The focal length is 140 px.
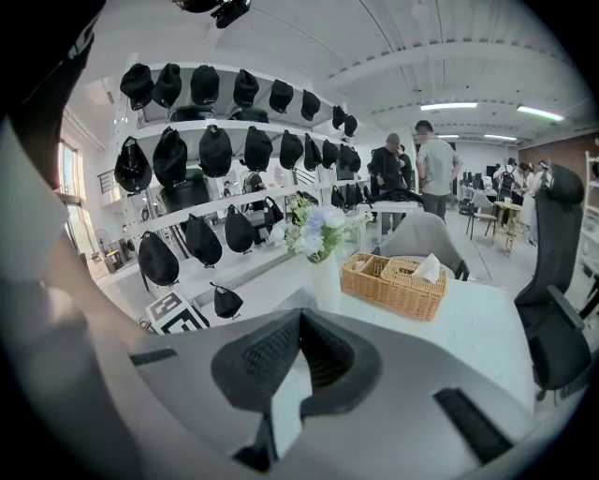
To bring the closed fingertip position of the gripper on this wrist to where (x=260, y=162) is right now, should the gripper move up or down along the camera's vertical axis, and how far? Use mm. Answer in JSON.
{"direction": "up", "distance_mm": 485}

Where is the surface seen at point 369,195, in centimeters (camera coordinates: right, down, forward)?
(78.4, -52.9, 155.0)

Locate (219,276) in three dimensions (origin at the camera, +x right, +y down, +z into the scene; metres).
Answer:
(-0.472, 0.203, 0.718)

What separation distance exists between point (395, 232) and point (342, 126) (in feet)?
4.273

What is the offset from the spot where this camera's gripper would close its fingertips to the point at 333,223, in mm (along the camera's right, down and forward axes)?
(65, -84, 156)

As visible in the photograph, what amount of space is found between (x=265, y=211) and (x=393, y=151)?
2.103m

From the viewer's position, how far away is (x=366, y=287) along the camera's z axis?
0.397 metres

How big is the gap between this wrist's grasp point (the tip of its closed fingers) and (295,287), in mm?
1213

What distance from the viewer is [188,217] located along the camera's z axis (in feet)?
1.761

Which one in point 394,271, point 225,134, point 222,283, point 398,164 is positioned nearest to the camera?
point 394,271

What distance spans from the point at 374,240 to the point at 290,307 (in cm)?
222.8

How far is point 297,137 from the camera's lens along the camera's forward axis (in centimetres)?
79.3

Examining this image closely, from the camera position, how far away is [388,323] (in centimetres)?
30.9

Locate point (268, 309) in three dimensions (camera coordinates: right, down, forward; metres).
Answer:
(-0.273, 0.545, 1.023)

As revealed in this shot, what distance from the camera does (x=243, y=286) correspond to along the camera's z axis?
1330mm

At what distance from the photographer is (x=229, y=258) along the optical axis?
2.949ft

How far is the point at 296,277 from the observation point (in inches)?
55.40

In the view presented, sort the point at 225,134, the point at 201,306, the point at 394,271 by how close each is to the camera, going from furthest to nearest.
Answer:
the point at 201,306
the point at 225,134
the point at 394,271

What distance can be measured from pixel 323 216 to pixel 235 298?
678 mm

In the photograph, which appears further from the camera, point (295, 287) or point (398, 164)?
point (398, 164)

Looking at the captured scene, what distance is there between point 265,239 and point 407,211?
1.309m

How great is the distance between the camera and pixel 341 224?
262mm

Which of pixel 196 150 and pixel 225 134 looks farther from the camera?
pixel 196 150

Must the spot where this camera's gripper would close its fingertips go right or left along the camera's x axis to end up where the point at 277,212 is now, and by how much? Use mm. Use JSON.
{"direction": "left", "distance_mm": 149}

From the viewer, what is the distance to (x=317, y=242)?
259 millimetres

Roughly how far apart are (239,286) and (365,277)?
131.2cm

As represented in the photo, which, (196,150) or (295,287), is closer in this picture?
(196,150)
